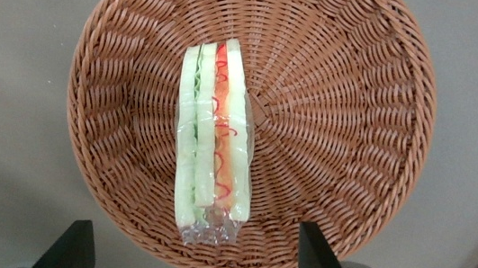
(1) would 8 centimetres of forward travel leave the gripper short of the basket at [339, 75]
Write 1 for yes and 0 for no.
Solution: 1
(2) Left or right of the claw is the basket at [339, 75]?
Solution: right
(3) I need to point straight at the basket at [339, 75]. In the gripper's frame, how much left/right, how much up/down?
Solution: right: 11.4 centimetres; up: 6.3 centimetres
